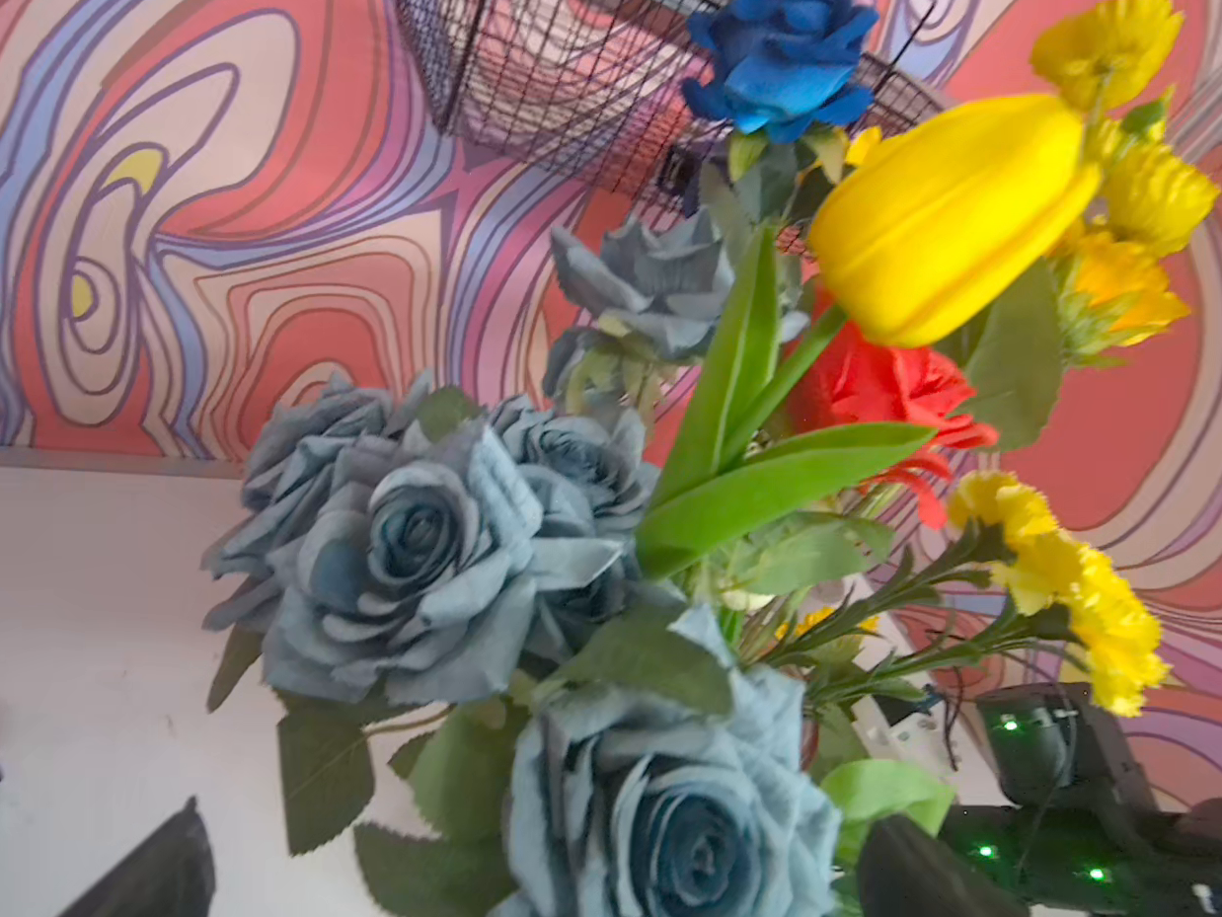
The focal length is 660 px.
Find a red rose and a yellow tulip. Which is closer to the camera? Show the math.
Red rose: pixel (866, 383), depth ≈ 21.5 cm
Yellow tulip: pixel (971, 191), depth ≈ 11.3 cm
Comparison: 11.3 < 21.5
Answer: yellow tulip
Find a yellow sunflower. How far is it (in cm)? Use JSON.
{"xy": [1103, 50], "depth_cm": 33.7}
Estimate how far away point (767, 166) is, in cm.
27.7
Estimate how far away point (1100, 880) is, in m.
0.391
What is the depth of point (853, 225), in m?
0.124
